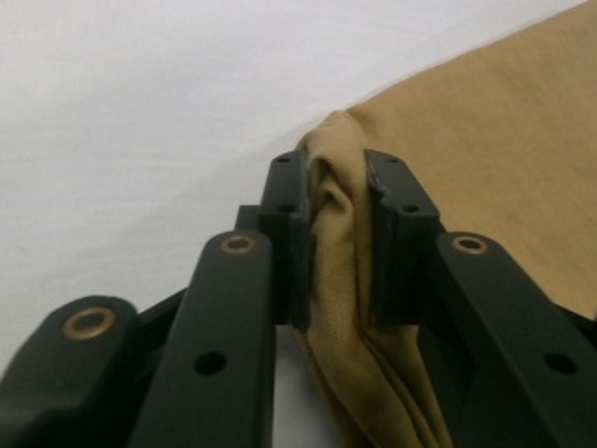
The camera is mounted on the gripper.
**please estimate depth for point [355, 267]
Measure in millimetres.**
It's about 85 millimetres away.

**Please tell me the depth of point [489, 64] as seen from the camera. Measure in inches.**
It's roughly 4.8 inches from the lens.

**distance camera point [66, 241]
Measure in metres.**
It's roughly 0.095 metres from the lens.

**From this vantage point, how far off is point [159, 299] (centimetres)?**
Estimated at 9.4 centimetres.

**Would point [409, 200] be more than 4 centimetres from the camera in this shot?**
yes

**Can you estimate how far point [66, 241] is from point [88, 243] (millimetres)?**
Roughly 5 millimetres.

